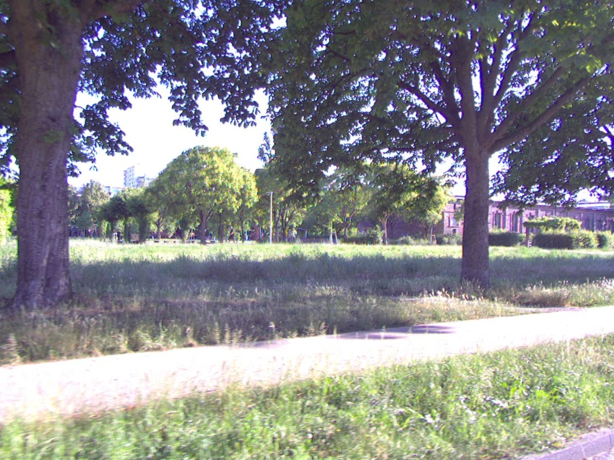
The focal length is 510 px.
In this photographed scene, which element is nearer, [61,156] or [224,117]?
[61,156]

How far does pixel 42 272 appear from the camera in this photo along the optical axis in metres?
6.73

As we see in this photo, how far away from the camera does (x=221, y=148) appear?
4091 cm

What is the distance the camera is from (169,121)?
9.72 metres

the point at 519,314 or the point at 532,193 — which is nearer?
the point at 519,314

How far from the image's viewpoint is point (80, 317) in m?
6.23

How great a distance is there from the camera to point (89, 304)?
7.01 m

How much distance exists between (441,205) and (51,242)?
69353 millimetres

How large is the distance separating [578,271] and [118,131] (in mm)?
16515

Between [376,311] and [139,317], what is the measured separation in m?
3.89

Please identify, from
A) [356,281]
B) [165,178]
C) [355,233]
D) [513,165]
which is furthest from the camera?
[355,233]

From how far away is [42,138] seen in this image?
6.52 m

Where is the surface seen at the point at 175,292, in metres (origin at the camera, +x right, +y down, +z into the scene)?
(-2.26, 1.03, 8.48)

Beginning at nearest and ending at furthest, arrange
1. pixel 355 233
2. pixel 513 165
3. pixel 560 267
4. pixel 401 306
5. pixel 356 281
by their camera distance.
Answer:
pixel 401 306, pixel 356 281, pixel 513 165, pixel 560 267, pixel 355 233

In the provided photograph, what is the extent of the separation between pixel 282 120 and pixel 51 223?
5144 millimetres

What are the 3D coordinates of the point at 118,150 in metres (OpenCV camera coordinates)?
(-3.83, -1.56, 9.85)

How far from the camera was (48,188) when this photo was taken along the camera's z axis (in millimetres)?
6637

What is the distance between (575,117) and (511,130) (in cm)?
436

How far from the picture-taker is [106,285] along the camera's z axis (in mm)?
8884

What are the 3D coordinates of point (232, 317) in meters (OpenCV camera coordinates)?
(-1.08, 1.21, 7.19)

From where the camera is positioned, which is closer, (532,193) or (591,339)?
(591,339)

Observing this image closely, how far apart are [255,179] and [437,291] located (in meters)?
34.4

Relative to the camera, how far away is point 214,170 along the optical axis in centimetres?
3873
